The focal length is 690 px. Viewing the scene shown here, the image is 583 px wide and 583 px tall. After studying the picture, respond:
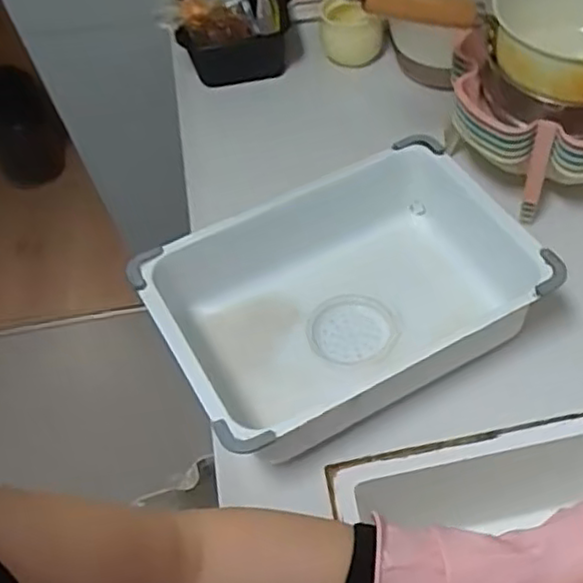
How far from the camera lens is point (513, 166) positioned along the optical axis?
2.540ft

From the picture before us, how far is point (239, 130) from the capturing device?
107.7 cm

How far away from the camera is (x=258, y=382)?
0.687 m

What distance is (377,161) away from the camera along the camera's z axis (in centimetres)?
74.8

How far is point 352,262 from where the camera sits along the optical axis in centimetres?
80.5

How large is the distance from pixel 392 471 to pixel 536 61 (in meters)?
0.432

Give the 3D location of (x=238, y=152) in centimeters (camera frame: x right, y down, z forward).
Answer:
(-7.6, -20.7, 110.7)

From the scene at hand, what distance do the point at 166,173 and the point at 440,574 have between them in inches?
48.15

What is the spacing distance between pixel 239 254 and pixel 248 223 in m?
0.036

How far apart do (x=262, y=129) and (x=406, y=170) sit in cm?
36.3

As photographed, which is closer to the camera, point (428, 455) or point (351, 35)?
point (428, 455)

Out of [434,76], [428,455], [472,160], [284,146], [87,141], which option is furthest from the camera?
[87,141]

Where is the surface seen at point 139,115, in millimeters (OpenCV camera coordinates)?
(-269, -312, 1352)

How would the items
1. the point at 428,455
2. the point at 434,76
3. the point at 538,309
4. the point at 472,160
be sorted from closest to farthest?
1. the point at 428,455
2. the point at 538,309
3. the point at 472,160
4. the point at 434,76

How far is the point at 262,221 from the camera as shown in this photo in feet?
2.402

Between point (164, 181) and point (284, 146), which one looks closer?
point (284, 146)

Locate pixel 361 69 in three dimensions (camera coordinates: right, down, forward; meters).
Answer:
(0.103, -0.309, 1.018)

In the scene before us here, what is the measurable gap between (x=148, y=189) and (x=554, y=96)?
1.011 meters

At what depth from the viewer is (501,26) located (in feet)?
2.329

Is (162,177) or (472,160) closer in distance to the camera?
(472,160)

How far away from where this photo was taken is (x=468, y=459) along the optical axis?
63.8 cm

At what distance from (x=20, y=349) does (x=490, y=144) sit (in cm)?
147.0

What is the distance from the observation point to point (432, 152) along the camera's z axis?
2.468 ft
